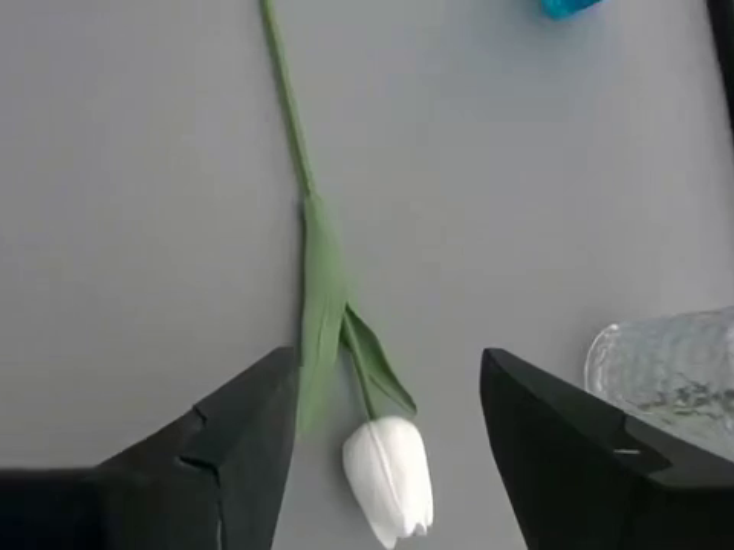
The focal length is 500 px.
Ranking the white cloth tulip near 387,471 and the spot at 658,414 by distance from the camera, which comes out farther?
The spot at 658,414.

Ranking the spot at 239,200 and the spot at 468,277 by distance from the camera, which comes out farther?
The spot at 468,277.

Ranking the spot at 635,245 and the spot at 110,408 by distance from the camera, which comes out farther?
The spot at 635,245.

